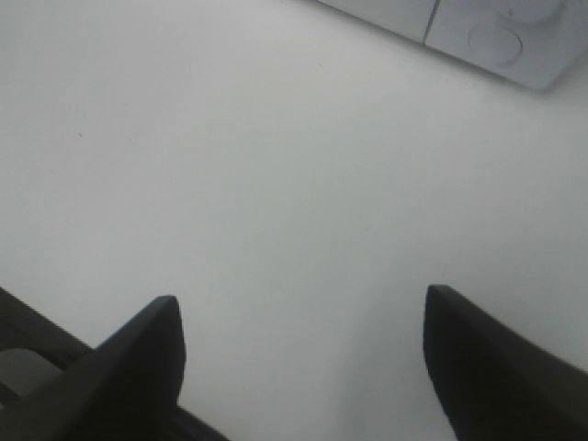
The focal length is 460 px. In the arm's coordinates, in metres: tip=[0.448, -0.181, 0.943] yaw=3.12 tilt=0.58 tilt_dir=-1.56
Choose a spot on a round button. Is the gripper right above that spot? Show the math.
Round button: at (497, 46)
Going straight down, the gripper lands at: (299, 324)
Offset right in the image: about 0.131 m
Offset up in the image: about 0.182 m
Image right, in the arm's axes = (cos(yaw), sin(yaw)) = (cos(3.12), sin(3.12)) = (-1.000, 0.022)
Image up, in the arm's axes = (-sin(yaw), cos(yaw)) = (-0.022, -1.000)
Move = offset right * image right + offset up * image up = 0.131 * (-1.000, 0.022) + 0.182 * (-0.022, -1.000) = (-0.135, -0.179) m
Goal = tip + move = (0.448, -0.181) + (-0.135, -0.179) = (0.313, -0.360) m
Length of the move = sqrt((-0.135)^2 + (-0.179)^2) = 0.224 m
Lined up (within 0.02 m)? 0.224 >= 0.02, so no
